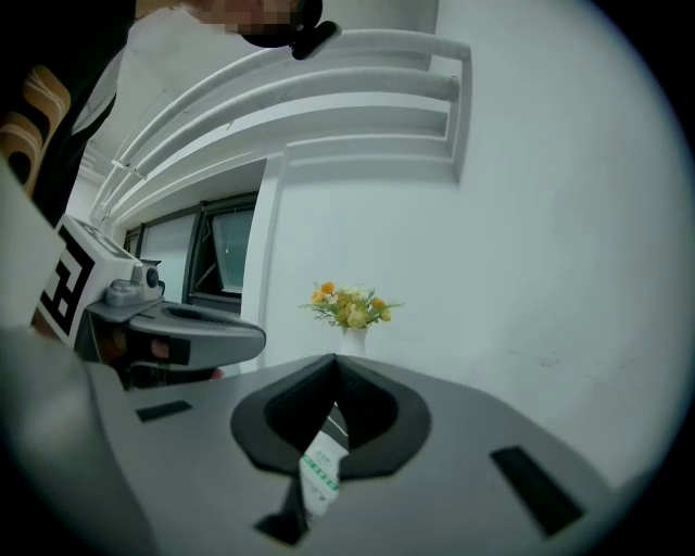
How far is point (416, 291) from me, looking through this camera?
around 649 mm
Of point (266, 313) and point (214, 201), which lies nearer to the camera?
point (266, 313)
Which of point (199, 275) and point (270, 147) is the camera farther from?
point (199, 275)
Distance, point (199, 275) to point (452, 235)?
around 1879 mm
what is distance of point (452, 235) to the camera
around 651 mm
